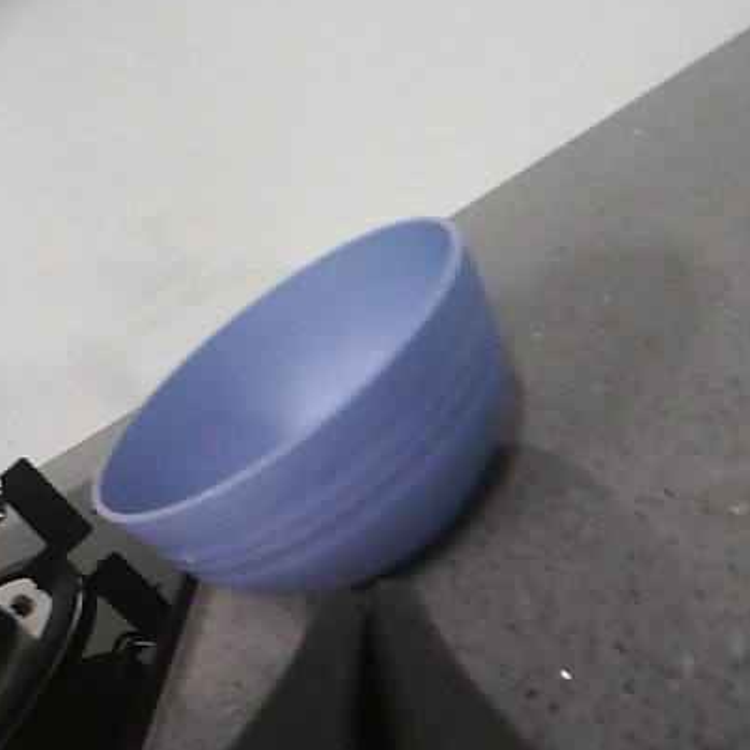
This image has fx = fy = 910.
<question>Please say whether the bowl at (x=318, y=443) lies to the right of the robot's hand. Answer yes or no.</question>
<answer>No.</answer>
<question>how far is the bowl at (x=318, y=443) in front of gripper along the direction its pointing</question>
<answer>Still 11.4 cm.</answer>
